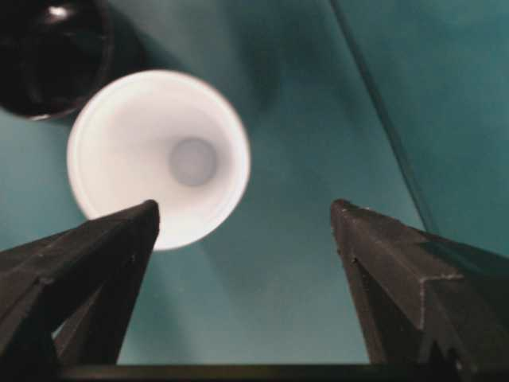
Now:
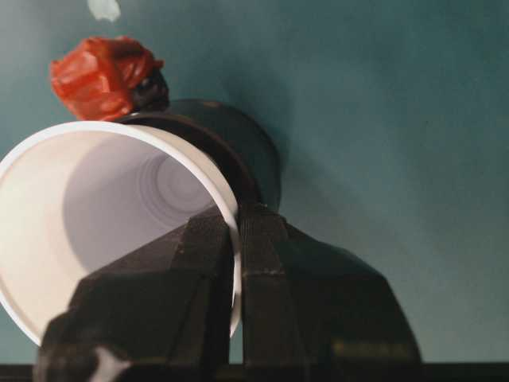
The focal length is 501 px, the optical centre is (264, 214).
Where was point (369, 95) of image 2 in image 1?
[209, 12]
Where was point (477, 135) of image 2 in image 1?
[287, 39]
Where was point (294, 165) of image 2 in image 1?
[156, 64]
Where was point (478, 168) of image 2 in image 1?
[290, 63]
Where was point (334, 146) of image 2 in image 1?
[185, 49]
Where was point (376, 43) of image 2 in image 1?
out of view
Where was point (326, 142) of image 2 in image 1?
[179, 46]
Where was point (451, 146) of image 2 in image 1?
[269, 47]
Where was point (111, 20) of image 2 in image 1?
out of view
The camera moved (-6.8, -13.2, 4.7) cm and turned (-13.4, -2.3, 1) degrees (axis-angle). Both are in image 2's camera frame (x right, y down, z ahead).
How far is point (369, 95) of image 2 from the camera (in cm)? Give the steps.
In image 1: (209, 12)
Lens distortion: small
Without the rotation = (209, 12) rotated by (13.4, 2.3, -1) degrees = (218, -139)
Parallax in y = -139 - 95 = -234 px
Pixels from centre = -139 - 214 = -353 px
Depth = (focal length · move down - pixels from centre · move ahead) / parallax = (501 · (-13.2) - (-353) · 4.7) / (-234) = (-6613.2 - (-1659.1)) / (-234) = -4954.1 / (-234) = 21.2 cm
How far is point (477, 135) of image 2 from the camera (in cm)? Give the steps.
In image 1: (287, 39)
Lens distortion: small
Without the rotation = (287, 39) rotated by (13.4, 2.3, -1) degrees = (307, -108)
Parallax in y = -108 - 135 = -243 px
Pixels from centre = -108 - 214 = -322 px
Depth = (focal length · move down - pixels from centre · move ahead) / parallax = (501 · (-13.2) - (-322) · 4.7) / (-243) = (-6613.2 - (-1513.4)) / (-243) = -5099.8 / (-243) = 21.0 cm
